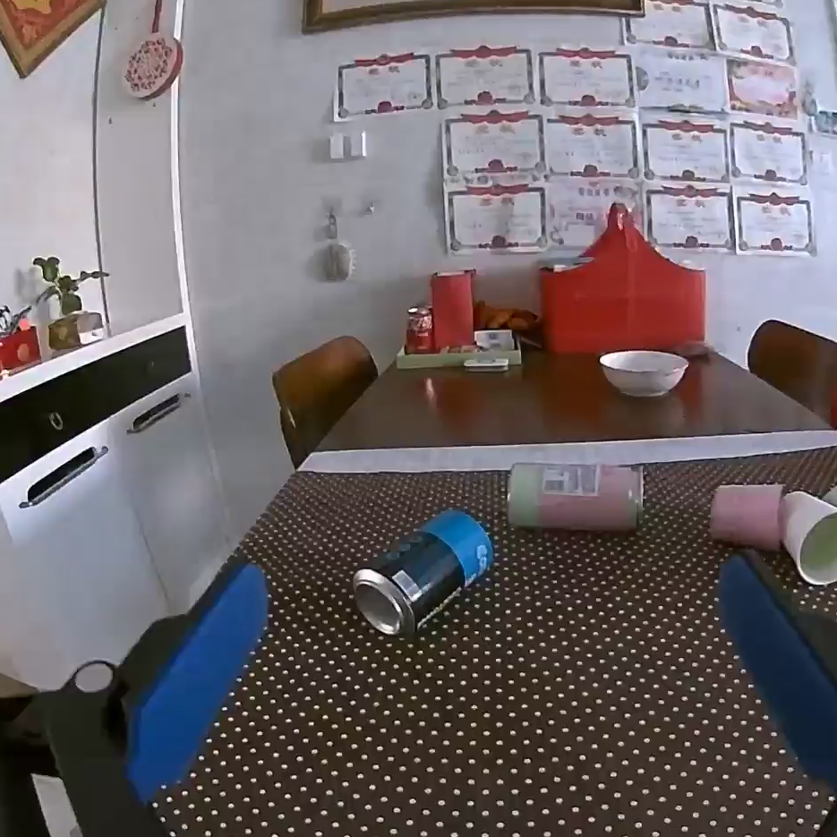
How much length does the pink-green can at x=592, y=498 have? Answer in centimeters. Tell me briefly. 13.7 centimetres.
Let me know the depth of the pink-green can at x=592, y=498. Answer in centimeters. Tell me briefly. Maybe 53.8 centimetres.
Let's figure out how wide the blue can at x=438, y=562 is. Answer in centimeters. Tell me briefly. It's about 6.2 centimetres across.
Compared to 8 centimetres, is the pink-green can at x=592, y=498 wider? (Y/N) N
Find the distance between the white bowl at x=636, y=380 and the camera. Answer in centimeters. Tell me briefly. Looks like 99.7 centimetres.
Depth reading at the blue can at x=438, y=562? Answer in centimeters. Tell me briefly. Somewhere near 43.3 centimetres.
